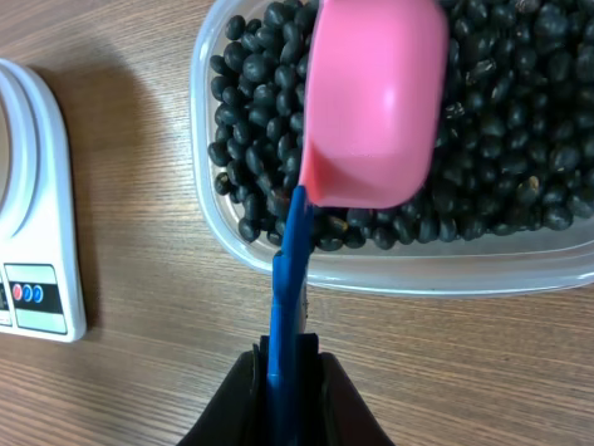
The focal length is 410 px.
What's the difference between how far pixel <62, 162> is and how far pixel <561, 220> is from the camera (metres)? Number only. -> 0.154
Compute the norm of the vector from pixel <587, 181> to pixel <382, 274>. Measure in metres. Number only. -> 0.077
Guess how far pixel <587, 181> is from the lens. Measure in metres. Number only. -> 0.139
